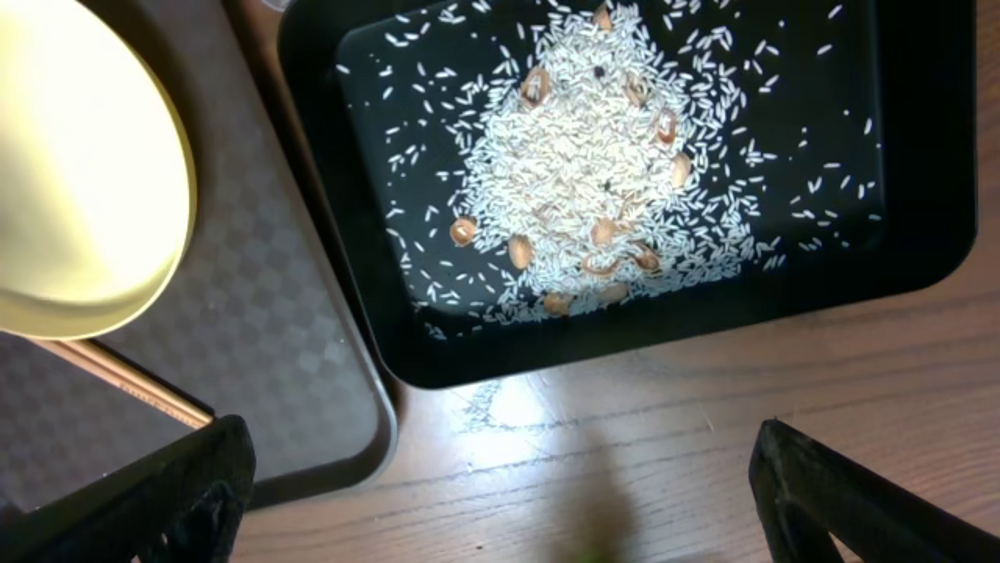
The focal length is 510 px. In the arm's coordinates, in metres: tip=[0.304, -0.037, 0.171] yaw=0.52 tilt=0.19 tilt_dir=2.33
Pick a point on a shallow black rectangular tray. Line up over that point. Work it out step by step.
Shallow black rectangular tray: at (903, 75)
Spot straight below the gripper: (512, 262)
Error right in the picture ≈ 0.174 m
Error up in the picture ≈ 0.092 m
Picture right, in the arm's axes = (cos(yaw), sin(yaw)) = (cos(0.52), sin(0.52)) = (0.868, 0.497)
Picture up, in the arm's axes = (-sin(yaw), cos(yaw)) = (-0.497, 0.868)
Move = error right × picture right + error up × picture up = 0.174 × (0.868, 0.497) + 0.092 × (-0.497, 0.868) = (0.105, 0.166) m
Target = tip + move = (0.304, -0.037) + (0.105, 0.166) = (0.409, 0.129) m
Distance to move = √(0.105² + 0.166²) = 0.196 m
Lined up before the move (within 0.02 m)? 0.196 ≥ 0.02, so no
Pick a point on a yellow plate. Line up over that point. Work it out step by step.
Yellow plate: at (96, 150)
Spot straight below the gripper: (512, 262)
Error right in the picture ≈ -0.223 m
Error up in the picture ≈ 0.056 m
Picture right, in the arm's axes = (cos(yaw), sin(yaw)) = (cos(0.52), sin(0.52)) = (0.868, 0.497)
Picture up, in the arm's axes = (-sin(yaw), cos(yaw)) = (-0.497, 0.868)
Move = error right × picture right + error up × picture up = -0.223 × (0.868, 0.497) + 0.056 × (-0.497, 0.868) = (-0.221, -0.062) m
Target = tip + move = (0.304, -0.037) + (-0.221, -0.062) = (0.083, -0.099) m
Distance to move = √((-0.221)² + (-0.062)²) = 0.230 m
Lined up before the move (within 0.02 m)? 0.230 ≥ 0.02, so no
